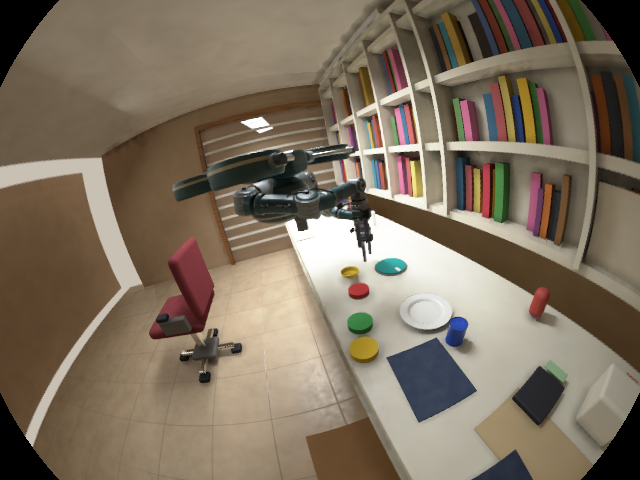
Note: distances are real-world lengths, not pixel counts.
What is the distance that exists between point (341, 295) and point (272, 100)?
319.7 cm

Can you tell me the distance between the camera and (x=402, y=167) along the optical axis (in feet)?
5.38

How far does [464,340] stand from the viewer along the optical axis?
1.873 feet

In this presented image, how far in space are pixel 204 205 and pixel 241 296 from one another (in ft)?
5.44

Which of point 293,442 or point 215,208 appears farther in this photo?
point 215,208

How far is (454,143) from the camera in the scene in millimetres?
959

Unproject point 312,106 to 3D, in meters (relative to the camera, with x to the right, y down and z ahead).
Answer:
(-0.122, -2.173, 3.012)

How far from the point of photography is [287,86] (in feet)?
9.06

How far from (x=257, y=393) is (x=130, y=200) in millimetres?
3672

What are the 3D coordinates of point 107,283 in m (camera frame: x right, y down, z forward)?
(-4.489, 0.919, 2.846)

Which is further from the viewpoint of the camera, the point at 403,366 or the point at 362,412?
the point at 362,412

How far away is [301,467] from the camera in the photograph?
0.69 m

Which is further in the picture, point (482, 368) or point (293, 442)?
point (293, 442)

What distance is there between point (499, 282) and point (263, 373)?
1677 mm

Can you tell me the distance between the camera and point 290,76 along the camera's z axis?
2384 millimetres

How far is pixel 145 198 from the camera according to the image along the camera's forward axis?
2.74 meters

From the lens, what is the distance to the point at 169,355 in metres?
1.58

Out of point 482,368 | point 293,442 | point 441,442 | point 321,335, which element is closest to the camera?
point 441,442

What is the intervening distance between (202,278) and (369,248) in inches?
47.67

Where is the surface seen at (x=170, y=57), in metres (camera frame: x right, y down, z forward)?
(-1.310, -1.600, 1.042)

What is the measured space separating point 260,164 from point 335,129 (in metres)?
2.66

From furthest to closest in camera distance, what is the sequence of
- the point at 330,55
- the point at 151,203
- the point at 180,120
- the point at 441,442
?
the point at 151,203 → the point at 180,120 → the point at 330,55 → the point at 441,442

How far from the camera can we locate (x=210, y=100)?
7.954 feet
